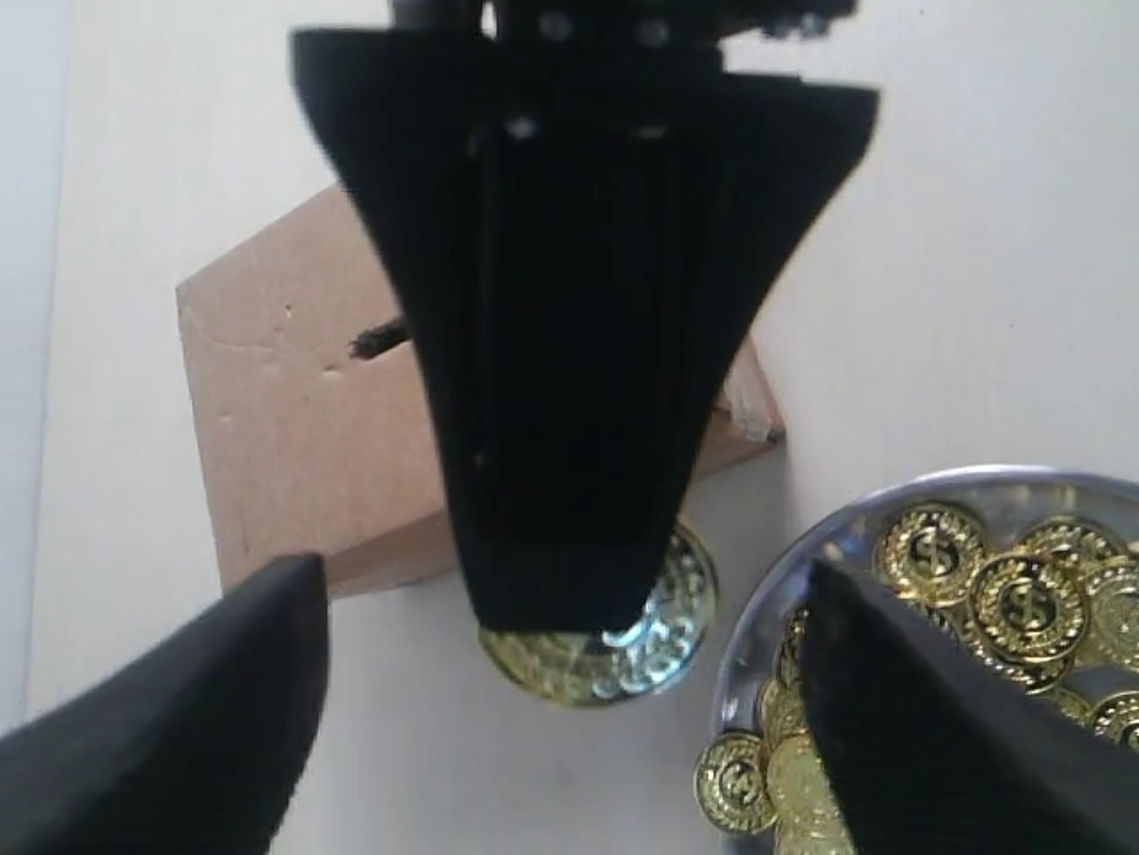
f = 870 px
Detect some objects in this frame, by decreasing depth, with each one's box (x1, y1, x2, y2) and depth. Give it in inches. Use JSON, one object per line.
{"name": "brown cardboard box", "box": [178, 187, 781, 595], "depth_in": 12.2}
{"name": "round metal plate", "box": [712, 467, 1139, 855], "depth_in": 11.3}

